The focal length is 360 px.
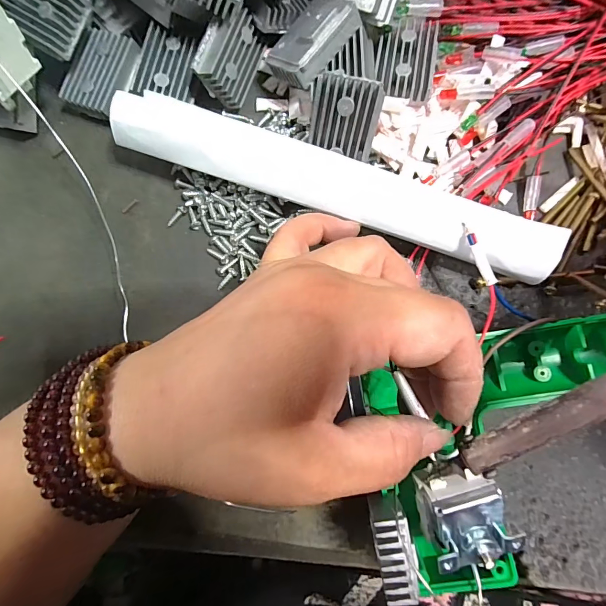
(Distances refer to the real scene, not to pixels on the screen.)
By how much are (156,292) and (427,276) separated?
0.489 feet

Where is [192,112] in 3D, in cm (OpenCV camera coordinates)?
(-5.7, -9.8, 18.7)

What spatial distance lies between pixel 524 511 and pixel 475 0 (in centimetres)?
27.5

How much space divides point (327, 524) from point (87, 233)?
206 mm

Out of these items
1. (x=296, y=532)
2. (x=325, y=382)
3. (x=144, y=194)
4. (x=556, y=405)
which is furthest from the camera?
(x=144, y=194)

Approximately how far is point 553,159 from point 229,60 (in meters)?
0.188

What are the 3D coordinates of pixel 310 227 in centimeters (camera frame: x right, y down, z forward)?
(0.3, -3.5, 16.7)

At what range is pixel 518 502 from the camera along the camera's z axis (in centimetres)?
18.2

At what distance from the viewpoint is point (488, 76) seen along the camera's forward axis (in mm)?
198

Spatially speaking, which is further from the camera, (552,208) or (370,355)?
(552,208)

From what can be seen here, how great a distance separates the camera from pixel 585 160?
7.98 inches

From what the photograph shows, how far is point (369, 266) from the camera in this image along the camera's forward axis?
0.480ft

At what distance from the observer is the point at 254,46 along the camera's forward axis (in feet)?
0.674

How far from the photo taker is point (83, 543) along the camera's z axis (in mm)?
125

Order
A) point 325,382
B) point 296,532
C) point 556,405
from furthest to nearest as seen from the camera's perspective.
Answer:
point 296,532 → point 556,405 → point 325,382

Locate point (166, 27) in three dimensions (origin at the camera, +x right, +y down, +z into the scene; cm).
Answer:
(-7.7, -15.4, 20.4)

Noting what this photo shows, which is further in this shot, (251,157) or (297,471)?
(251,157)

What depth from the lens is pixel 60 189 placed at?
214 millimetres

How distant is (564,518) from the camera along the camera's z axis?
0.180 metres

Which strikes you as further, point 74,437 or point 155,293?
point 155,293

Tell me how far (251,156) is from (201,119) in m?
0.032

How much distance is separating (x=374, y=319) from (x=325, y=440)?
0.039 m

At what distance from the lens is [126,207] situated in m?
0.207
